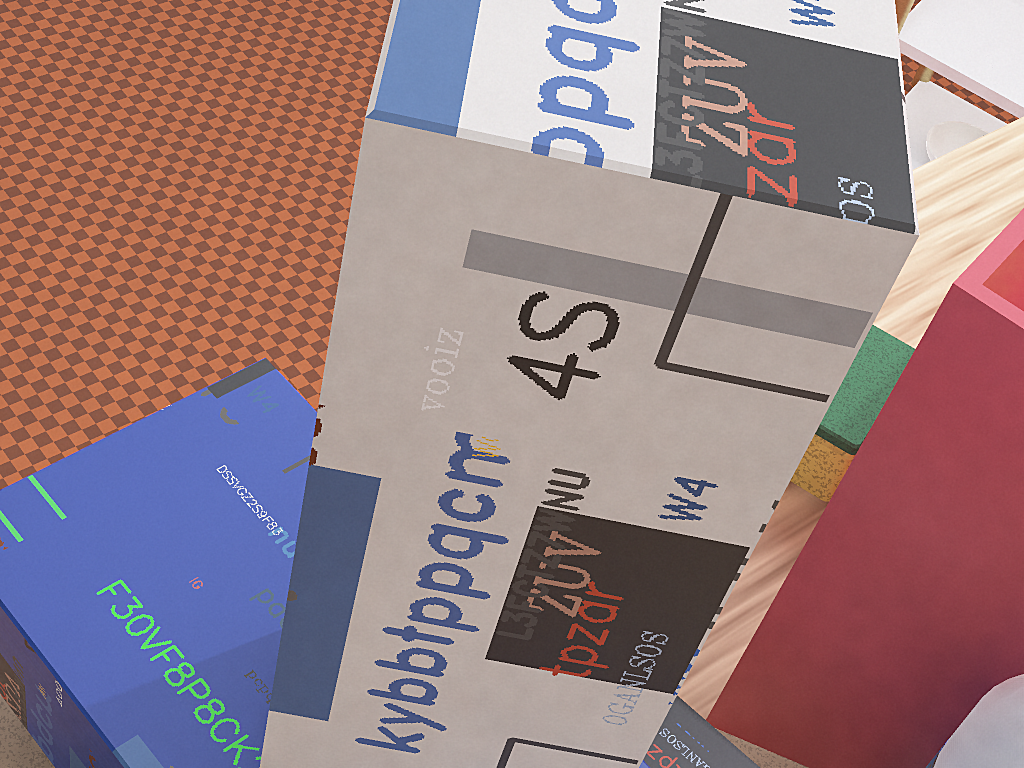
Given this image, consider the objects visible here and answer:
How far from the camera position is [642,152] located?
18.9 cm

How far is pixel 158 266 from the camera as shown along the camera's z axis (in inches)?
65.27

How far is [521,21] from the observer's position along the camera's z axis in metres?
0.201

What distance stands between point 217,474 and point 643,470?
0.208m

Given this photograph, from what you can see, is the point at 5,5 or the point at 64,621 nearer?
the point at 64,621

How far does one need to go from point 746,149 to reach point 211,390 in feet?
0.858

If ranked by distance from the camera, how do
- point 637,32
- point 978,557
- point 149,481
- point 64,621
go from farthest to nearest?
point 978,557 > point 149,481 > point 64,621 > point 637,32

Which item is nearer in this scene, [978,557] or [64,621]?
[64,621]

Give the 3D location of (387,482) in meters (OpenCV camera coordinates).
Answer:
(-0.018, 0.014, 0.235)

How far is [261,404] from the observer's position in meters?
0.431

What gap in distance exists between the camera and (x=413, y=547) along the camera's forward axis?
246 mm

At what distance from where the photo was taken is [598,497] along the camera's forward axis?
233 millimetres

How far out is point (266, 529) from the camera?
1.331 feet

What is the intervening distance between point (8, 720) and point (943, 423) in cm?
25.8

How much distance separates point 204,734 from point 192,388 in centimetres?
122.3

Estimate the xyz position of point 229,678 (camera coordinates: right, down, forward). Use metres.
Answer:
(-0.065, 0.068, 0.377)

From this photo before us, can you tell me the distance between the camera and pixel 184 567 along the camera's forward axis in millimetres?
394

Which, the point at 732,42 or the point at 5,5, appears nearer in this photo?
the point at 732,42

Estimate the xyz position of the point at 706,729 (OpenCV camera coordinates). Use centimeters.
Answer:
(5.3, 9.4, 44.7)

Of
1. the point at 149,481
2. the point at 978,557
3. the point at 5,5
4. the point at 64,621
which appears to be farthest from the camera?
the point at 5,5

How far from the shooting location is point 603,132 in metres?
0.190

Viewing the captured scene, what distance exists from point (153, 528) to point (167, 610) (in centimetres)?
2.4

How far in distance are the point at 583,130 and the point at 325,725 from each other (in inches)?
5.44
